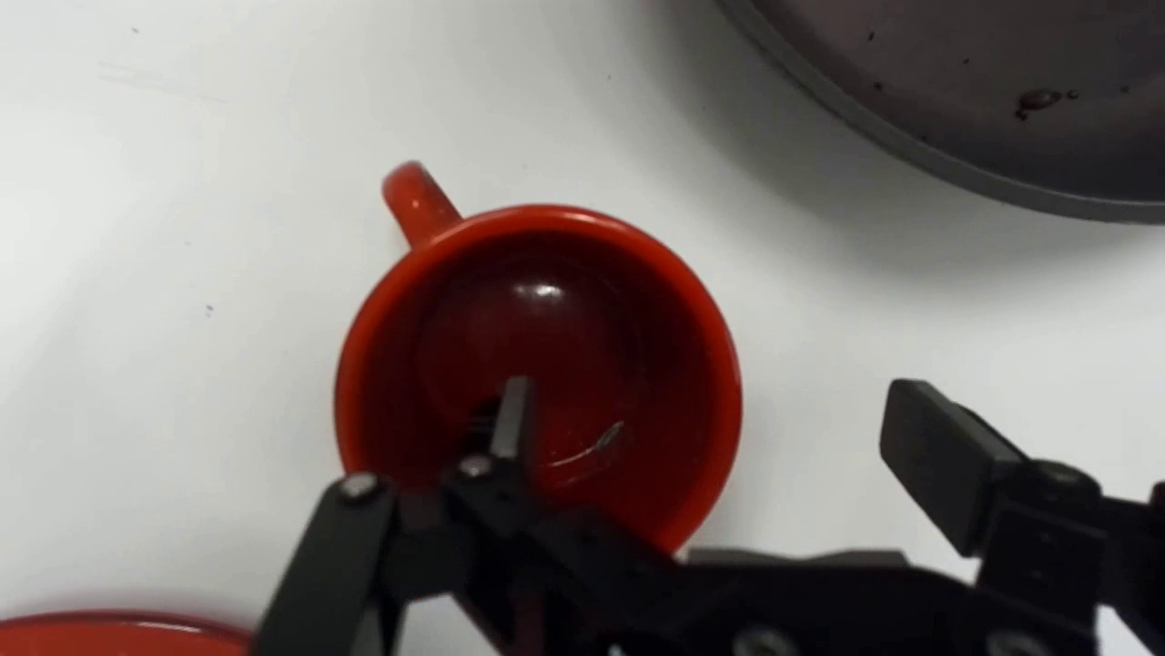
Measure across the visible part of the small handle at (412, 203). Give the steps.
Actual size: about 1.4 cm
Edge pixels: (392, 215), (439, 188)
Size in pixels = sqrt((439 - 392)^2 + (215 - 188)^2) = 54 px
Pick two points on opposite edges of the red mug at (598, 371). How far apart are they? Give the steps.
Actual size: about 8.9 cm
Edge pixels: (358, 311), (741, 408)
Size in pixels = sqrt((741 - 358)^2 + (408 - 311)^2) = 395 px
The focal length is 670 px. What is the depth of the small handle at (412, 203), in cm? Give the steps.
Distance from the camera = focal length * actual size / size in pixels = 670 * 1.4 / 54 = 17.4 cm
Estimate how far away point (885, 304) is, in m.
0.231
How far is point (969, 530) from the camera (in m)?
0.131
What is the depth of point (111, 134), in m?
0.212
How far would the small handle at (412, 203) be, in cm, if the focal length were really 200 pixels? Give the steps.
Distance from the camera = focal length * actual size / size in pixels = 200 * 1.4 / 54 = 5.2 cm
